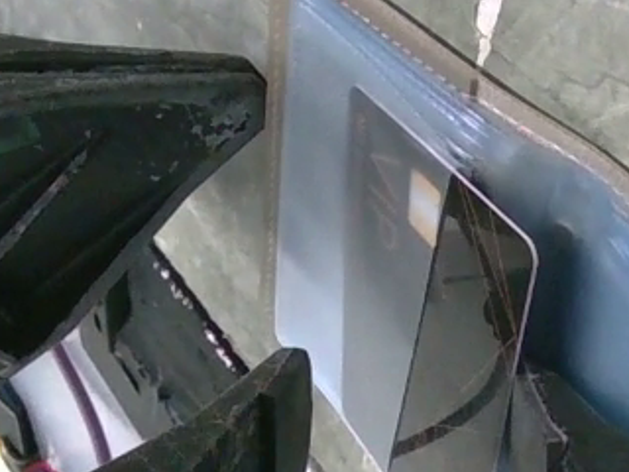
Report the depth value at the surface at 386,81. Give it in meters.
about 0.155m
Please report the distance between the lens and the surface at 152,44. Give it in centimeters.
about 25.1cm
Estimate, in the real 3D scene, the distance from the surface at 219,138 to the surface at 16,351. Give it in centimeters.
about 6.4cm
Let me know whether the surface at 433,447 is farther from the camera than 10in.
no
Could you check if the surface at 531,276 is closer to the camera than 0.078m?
no
